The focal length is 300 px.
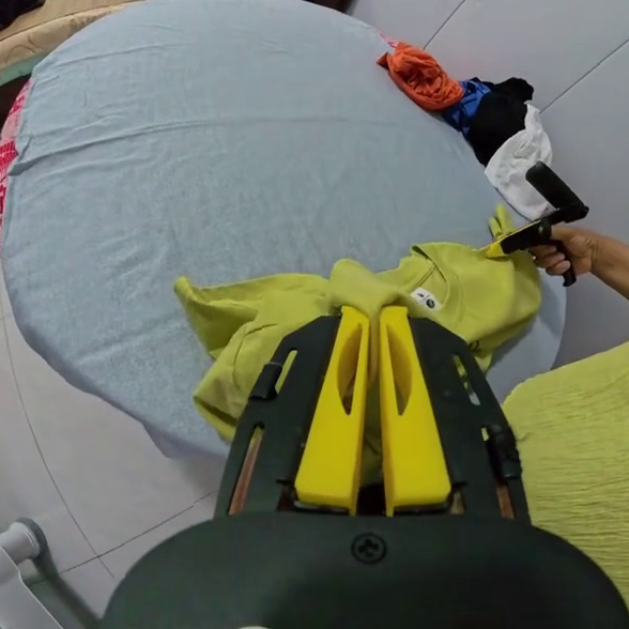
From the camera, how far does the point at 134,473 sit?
915 millimetres

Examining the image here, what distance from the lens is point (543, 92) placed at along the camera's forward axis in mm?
703

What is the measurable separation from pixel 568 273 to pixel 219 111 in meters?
0.64

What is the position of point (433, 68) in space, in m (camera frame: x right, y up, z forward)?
(0.305, 0.706, 0.641)

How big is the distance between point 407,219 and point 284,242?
9.06 inches

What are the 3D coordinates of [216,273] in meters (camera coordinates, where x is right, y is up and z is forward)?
(-0.113, 0.046, 0.340)

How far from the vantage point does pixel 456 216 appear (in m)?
0.54

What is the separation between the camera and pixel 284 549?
0.153 feet

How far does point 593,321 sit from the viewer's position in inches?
35.30

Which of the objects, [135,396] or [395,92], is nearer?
[135,396]

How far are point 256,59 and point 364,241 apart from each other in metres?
0.49

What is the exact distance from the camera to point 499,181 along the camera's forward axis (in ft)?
2.22

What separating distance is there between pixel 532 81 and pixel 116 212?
1.33 meters

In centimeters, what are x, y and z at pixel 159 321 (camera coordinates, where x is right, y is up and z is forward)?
(-16.3, -0.7, 30.0)

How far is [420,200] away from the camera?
51.9 cm

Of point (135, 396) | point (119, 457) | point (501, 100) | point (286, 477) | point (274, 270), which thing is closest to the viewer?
point (286, 477)

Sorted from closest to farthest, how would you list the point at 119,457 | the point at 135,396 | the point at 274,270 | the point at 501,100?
the point at 135,396 → the point at 274,270 → the point at 501,100 → the point at 119,457

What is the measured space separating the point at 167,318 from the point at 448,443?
0.998ft

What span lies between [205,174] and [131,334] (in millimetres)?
230

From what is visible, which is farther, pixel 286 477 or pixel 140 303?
pixel 140 303

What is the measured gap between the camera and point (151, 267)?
31.5cm

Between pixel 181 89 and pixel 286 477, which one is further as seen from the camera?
pixel 181 89

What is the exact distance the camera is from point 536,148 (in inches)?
24.37
